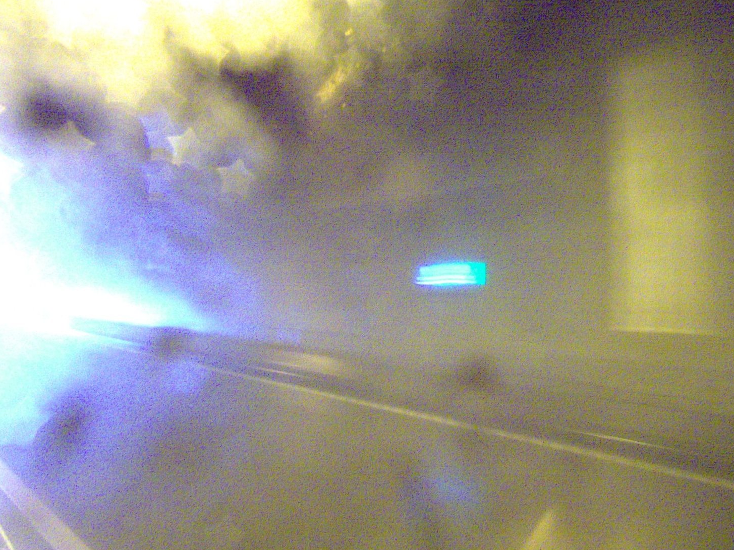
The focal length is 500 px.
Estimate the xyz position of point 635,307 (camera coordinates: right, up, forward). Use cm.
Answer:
(300, -35, 546)

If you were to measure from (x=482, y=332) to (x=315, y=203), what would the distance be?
161 inches

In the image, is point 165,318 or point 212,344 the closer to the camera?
point 212,344

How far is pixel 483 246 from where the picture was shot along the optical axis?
22.5ft

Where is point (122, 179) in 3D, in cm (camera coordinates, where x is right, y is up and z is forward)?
(-701, 267, 1480)

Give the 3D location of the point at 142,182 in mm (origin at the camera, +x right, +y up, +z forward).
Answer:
(-6140, 2475, 14130)

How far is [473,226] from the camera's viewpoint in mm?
6971

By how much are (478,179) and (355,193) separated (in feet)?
7.79

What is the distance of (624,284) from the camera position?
555 cm

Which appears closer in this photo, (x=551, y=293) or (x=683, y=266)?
(x=683, y=266)

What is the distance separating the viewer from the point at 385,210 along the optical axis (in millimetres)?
8070

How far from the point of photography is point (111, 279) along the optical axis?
55.3 ft

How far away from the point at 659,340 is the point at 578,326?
0.88 m

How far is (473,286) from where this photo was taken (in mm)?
6979

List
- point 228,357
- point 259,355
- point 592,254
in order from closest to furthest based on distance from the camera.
1. point 592,254
2. point 259,355
3. point 228,357

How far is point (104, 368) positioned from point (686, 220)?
8.89 m

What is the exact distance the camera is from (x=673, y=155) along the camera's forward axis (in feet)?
17.0

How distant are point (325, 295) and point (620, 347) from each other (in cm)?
508

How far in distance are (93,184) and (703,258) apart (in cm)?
1690

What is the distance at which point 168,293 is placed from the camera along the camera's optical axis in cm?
1361

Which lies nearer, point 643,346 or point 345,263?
point 643,346

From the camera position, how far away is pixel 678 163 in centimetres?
515

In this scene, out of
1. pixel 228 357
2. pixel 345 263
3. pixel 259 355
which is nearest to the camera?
pixel 345 263
